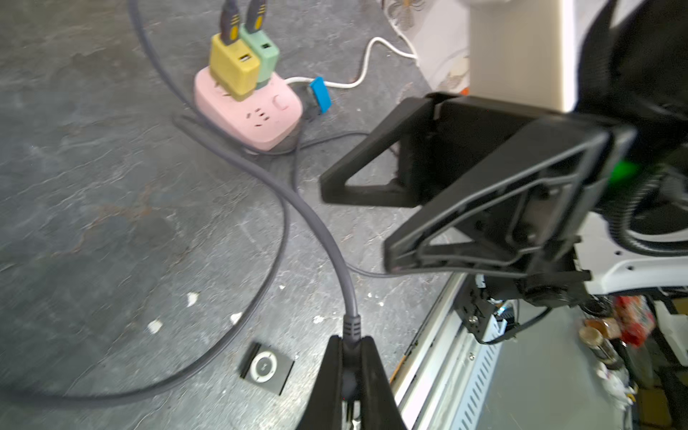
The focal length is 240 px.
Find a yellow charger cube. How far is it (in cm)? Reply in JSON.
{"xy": [235, 63], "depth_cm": 22.6}
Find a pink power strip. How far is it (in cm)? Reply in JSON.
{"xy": [259, 120], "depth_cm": 27.0}
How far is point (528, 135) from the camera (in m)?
0.096
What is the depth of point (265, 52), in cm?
24.5
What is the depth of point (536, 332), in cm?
49.1
